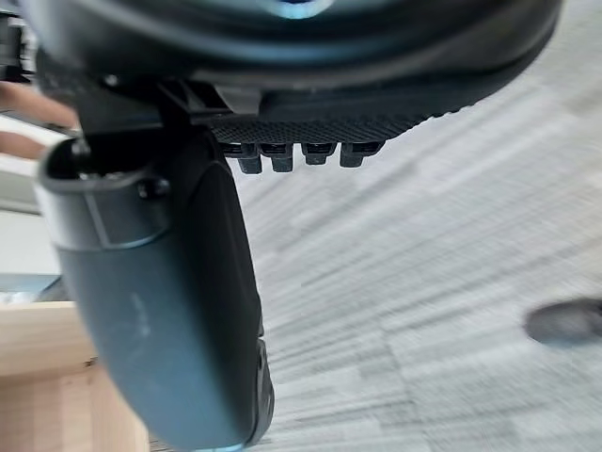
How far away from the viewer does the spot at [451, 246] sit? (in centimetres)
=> ~54.9 cm
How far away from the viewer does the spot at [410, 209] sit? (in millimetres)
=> ~605 mm
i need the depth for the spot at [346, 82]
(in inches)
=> ~2.0 in
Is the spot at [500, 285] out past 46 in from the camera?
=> No
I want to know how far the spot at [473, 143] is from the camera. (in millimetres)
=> ~554 mm
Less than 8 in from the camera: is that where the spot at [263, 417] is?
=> Yes
